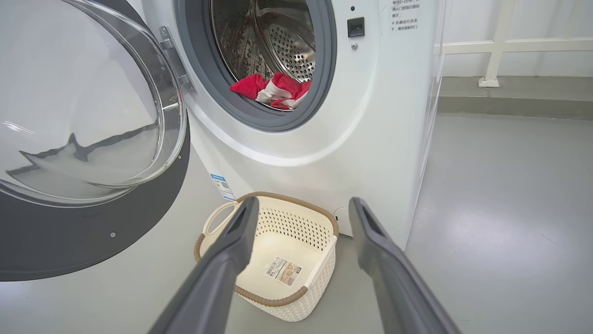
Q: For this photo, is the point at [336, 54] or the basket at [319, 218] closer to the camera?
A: point at [336, 54]
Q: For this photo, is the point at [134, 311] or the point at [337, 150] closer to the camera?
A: point at [337, 150]
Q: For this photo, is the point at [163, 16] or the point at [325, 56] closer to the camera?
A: point at [325, 56]
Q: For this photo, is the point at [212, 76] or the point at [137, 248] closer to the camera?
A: point at [212, 76]
